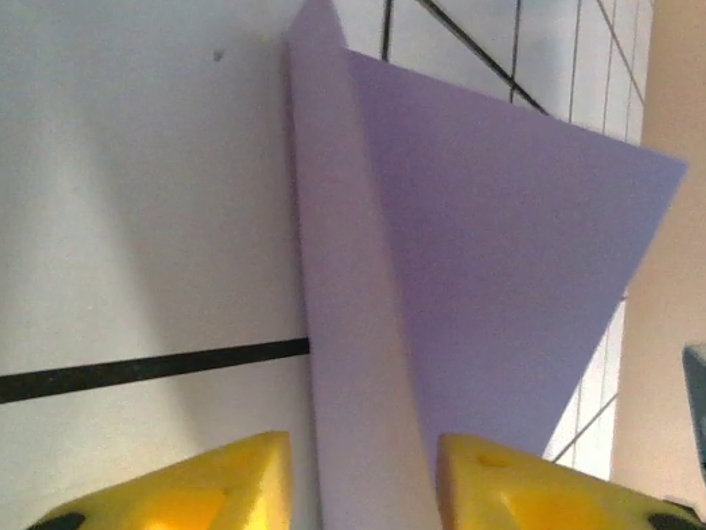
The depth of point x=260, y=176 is 109 mm.
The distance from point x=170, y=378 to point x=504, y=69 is 184 mm.
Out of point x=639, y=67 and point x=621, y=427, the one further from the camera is point x=621, y=427.
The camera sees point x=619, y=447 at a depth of 605 mm.
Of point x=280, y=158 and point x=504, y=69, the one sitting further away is point x=504, y=69.
